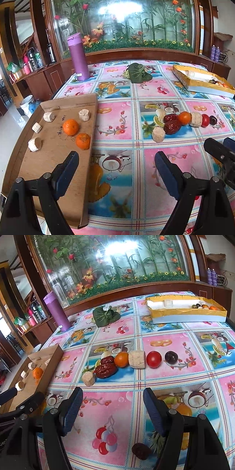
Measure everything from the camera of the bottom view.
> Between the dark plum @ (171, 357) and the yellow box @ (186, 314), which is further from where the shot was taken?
The yellow box
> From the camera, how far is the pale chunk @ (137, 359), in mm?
198 mm
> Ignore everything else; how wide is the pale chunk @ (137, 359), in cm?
3.2 cm
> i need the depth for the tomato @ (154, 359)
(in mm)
190 mm
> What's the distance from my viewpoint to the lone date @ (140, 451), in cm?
10.7 cm
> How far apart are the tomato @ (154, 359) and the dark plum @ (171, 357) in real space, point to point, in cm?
3.5 cm
